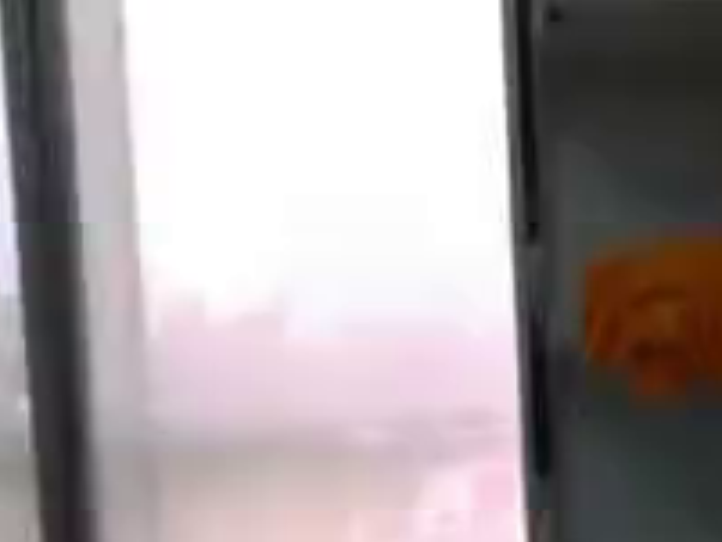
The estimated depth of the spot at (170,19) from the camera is 1.84 m.
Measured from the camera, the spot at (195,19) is 1.83 m away.
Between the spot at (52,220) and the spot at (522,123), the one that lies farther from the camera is the spot at (52,220).
